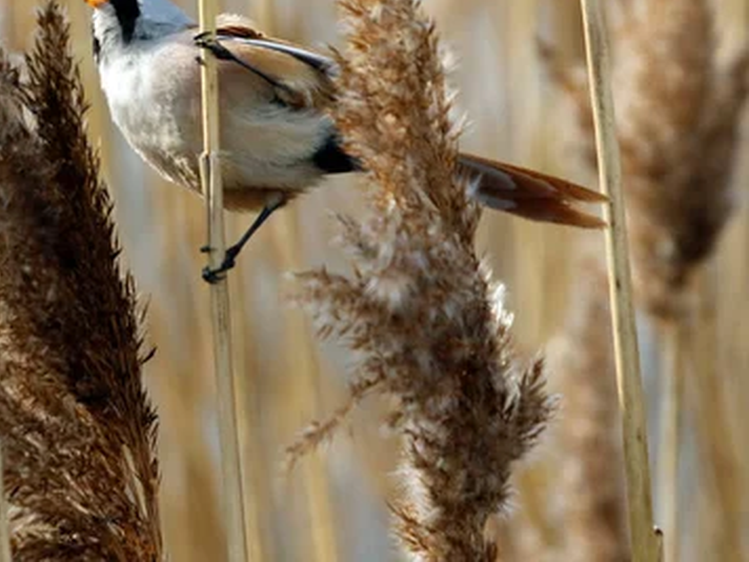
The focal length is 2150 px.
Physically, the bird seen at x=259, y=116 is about 0.174 metres in length.
